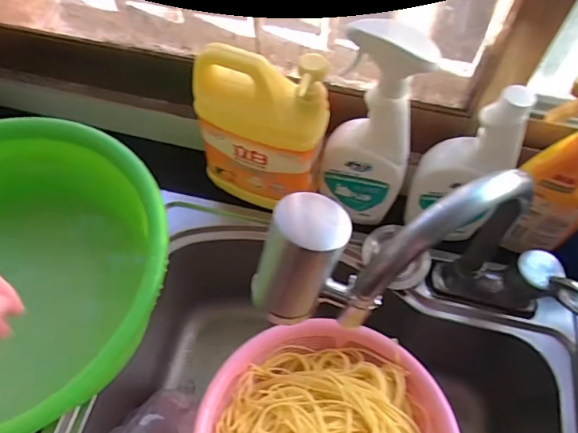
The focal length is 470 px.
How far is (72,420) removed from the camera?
50.8 centimetres

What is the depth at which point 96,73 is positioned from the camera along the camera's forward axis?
0.73m

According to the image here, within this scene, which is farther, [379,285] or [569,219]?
[569,219]

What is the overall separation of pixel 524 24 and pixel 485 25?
0.04 m

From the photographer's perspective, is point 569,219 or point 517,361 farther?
point 517,361

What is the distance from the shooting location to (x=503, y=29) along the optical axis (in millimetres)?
448

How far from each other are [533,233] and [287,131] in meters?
0.33

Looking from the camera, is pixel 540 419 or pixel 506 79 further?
pixel 540 419

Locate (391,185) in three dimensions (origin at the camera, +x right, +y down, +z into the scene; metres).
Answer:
(0.120, -0.036, 0.553)

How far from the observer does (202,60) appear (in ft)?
1.60

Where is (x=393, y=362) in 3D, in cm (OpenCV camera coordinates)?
(11.5, 16.0, 51.6)

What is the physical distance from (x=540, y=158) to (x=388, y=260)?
27.2cm

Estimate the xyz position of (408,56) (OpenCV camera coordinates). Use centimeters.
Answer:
(10.6, -14.4, 42.1)

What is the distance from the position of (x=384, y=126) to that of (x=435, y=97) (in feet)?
0.33

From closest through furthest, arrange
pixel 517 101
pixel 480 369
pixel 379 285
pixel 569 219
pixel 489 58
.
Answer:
1. pixel 379 285
2. pixel 517 101
3. pixel 489 58
4. pixel 569 219
5. pixel 480 369

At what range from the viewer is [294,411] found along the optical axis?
0.48 m

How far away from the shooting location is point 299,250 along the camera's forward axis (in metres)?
0.34

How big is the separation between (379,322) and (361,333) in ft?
0.86

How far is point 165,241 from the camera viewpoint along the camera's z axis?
1.471ft

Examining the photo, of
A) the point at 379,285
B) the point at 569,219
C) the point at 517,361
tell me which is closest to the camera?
the point at 379,285

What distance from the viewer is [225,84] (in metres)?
0.49

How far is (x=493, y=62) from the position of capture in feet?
1.56

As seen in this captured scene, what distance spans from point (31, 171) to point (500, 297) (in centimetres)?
56.1
